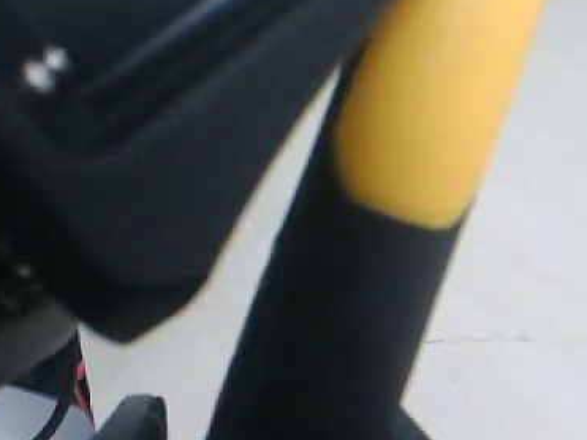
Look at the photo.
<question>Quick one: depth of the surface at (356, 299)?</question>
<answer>8.4 cm</answer>
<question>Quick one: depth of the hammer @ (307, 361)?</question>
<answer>8.5 cm</answer>
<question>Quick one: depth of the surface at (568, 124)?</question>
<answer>58.1 cm</answer>
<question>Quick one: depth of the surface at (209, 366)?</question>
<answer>67.6 cm</answer>
